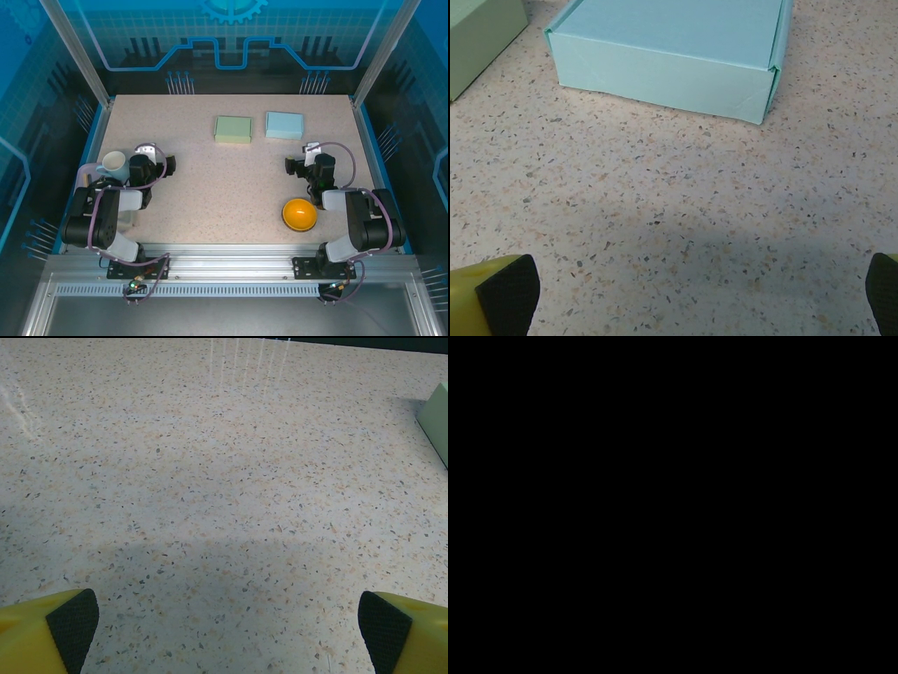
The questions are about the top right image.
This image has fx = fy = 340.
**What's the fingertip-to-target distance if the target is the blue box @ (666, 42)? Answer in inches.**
6.2

